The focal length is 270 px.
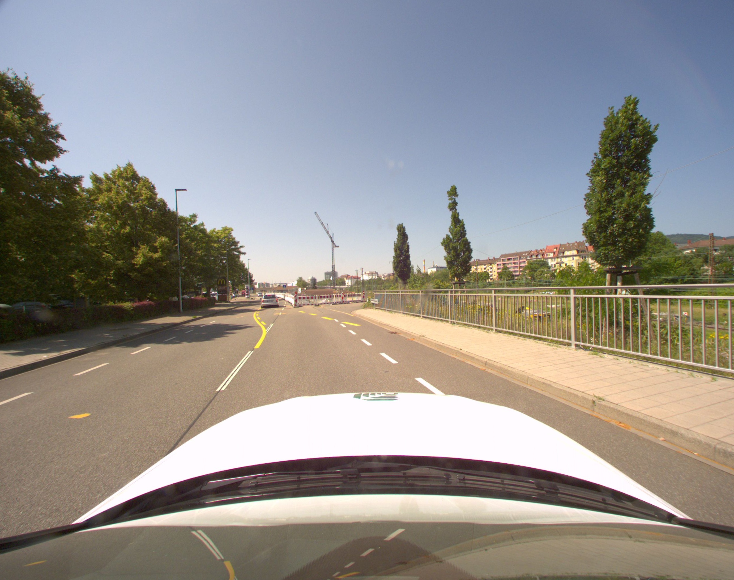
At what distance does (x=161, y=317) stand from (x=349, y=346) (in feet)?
56.9

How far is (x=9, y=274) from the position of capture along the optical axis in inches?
402

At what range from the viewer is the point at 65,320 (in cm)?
1125

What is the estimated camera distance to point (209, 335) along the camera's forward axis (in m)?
10.5

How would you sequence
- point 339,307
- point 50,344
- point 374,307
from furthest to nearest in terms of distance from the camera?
point 339,307, point 374,307, point 50,344

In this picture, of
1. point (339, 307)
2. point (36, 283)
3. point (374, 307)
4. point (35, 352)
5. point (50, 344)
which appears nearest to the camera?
point (35, 352)

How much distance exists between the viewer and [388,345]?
759cm

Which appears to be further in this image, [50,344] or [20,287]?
[20,287]

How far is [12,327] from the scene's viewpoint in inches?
357

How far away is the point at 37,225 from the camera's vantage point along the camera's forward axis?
386 inches

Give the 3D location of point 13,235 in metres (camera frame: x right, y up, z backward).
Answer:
(-11.89, 1.74, -9.10)

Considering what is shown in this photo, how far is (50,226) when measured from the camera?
10176 millimetres

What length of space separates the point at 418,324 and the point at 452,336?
2719mm

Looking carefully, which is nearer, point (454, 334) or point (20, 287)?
point (454, 334)

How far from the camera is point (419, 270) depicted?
108ft

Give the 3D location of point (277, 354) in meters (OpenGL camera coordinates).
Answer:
(-2.35, -1.60, -6.79)

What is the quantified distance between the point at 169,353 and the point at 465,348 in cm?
782

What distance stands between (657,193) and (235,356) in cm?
1030

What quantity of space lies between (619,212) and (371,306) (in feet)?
52.2

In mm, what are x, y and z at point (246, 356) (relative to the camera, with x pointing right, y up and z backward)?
(-3072, -1640, -6730)

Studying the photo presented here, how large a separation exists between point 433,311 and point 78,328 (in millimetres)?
15514

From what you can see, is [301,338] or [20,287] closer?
[301,338]

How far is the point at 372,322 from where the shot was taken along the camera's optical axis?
1264 cm
